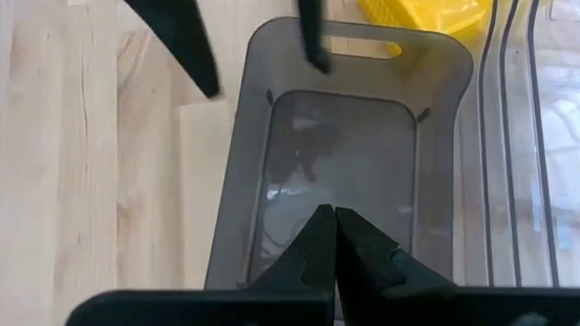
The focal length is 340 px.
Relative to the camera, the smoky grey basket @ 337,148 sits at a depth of 0.27 meters.
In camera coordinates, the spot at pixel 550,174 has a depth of 0.26 meters.
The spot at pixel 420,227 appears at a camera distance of 0.25 meters.
